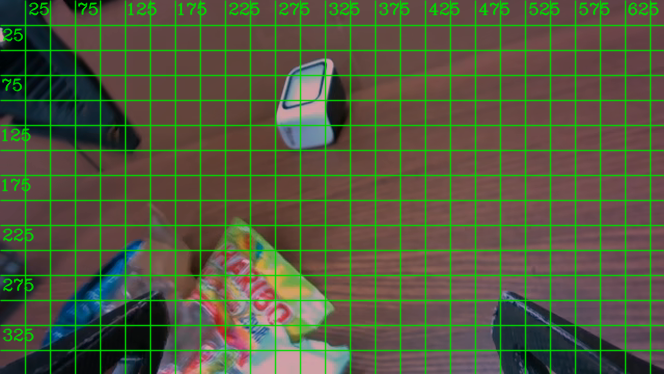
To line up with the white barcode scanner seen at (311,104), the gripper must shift left.
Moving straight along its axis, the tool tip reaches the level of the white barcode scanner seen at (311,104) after 42.3 centimeters.
